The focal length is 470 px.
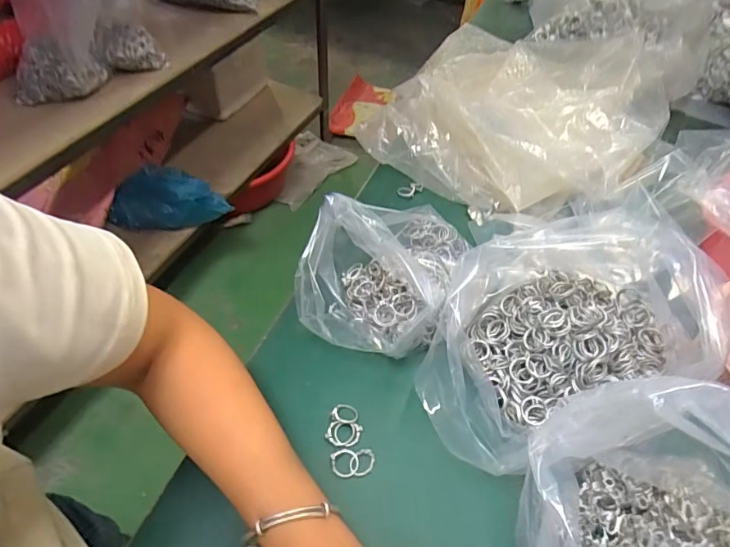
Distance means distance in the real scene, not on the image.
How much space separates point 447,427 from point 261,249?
1.173 metres

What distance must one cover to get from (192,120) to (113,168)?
277mm

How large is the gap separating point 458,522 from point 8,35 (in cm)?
103.8

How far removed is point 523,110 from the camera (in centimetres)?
68.6

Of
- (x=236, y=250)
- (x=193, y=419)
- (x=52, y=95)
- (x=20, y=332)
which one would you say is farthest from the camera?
(x=236, y=250)

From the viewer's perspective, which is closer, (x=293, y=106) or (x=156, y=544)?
(x=156, y=544)

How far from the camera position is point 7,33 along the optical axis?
2.740 ft

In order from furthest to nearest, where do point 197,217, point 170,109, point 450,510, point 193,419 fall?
1. point 170,109
2. point 197,217
3. point 450,510
4. point 193,419

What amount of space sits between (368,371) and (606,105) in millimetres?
555

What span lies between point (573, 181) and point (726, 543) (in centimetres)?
38.3

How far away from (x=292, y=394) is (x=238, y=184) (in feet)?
3.419

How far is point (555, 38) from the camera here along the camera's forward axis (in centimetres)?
81.2

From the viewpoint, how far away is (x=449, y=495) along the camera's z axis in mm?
366

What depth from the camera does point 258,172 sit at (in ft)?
4.549

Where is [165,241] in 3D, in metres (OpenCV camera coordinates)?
(-0.496, -0.080, 1.184)

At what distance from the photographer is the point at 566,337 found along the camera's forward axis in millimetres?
392

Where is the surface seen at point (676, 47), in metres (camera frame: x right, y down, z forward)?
(0.444, -0.321, 0.662)

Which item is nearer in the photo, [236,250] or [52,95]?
[52,95]

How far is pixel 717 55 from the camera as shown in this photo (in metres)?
0.744

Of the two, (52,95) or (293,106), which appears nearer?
(52,95)

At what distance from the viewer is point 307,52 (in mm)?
1909

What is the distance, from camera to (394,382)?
414 mm

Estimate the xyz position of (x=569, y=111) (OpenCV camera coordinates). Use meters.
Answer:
(0.298, -0.235, 0.679)
